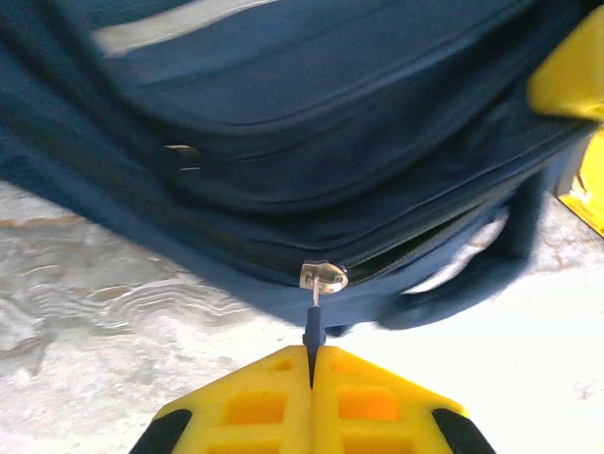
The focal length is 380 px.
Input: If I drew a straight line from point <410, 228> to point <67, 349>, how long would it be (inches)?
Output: about 6.0 inches
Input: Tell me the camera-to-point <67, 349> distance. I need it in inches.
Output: about 6.5 inches
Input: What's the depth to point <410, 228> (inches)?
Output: about 4.6 inches
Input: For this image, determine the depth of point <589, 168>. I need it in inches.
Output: about 10.0 inches
